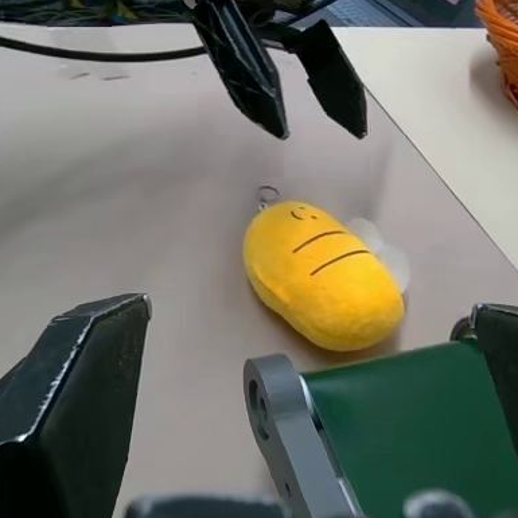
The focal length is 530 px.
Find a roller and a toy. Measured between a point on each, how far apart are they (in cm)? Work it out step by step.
Roller: at (285, 433), depth ≈ 17.9 cm
Toy: at (324, 273), depth ≈ 26.6 cm
Offset across the image ≈ 5.9 cm
Depth offset = 26.6 - 17.9 = 8.7 cm
Distance = √(offset across the image² + depth offset²) = √(5.9² + 8.7²) = 10.5 cm
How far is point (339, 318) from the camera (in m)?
0.256
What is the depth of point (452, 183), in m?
0.430
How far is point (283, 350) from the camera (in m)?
0.281
